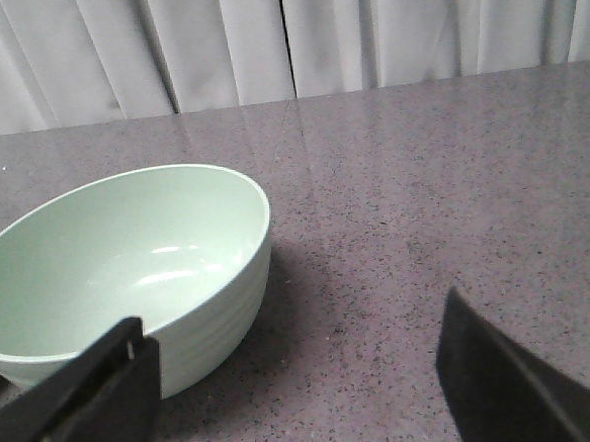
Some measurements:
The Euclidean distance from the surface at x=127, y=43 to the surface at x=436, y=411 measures 0.663 m.
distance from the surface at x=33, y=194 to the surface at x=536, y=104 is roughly 0.636 m
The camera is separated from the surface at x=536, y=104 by 0.616 m.
